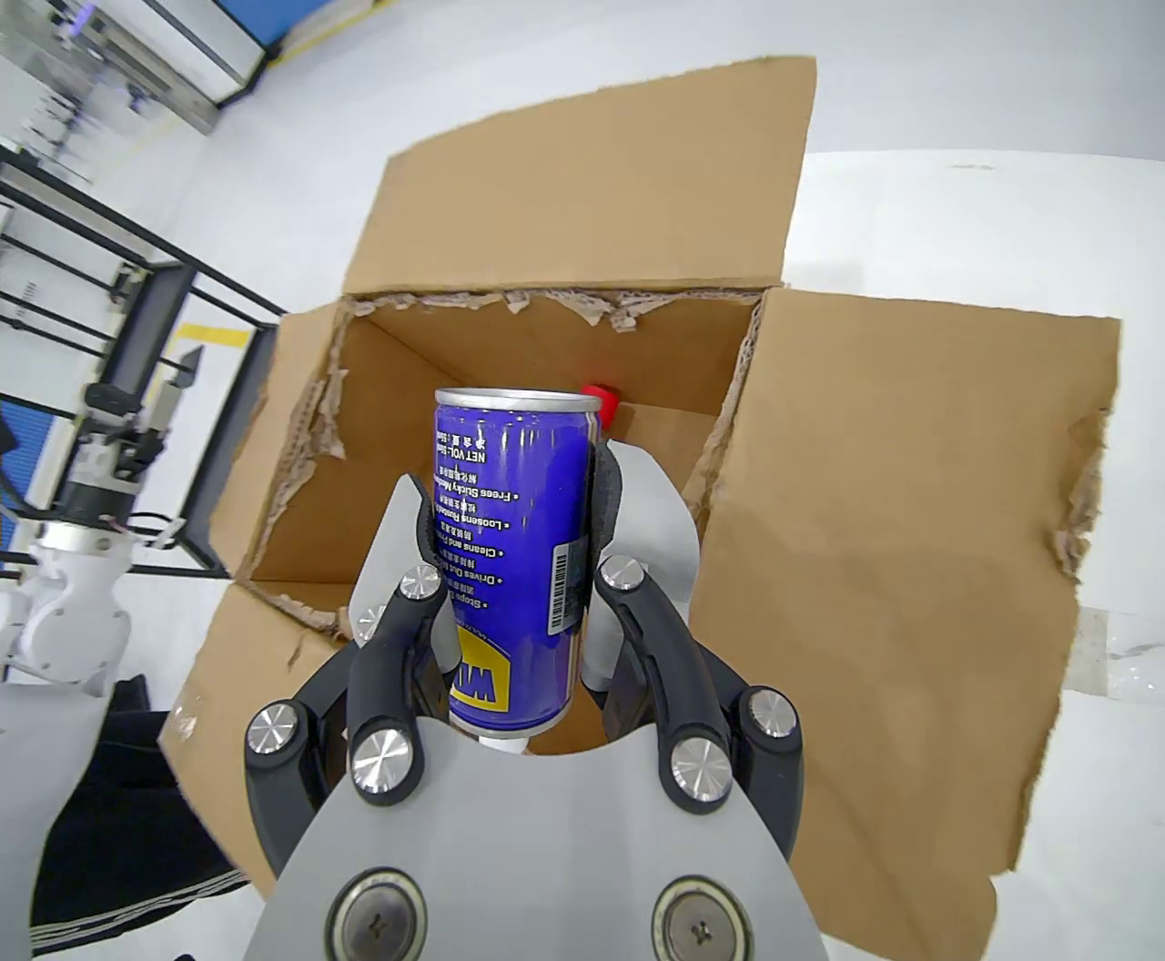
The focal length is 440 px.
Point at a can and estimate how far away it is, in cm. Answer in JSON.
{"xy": [513, 556], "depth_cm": 10.2}
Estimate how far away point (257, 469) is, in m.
0.34
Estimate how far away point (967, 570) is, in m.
0.13
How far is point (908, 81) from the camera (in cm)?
98.0
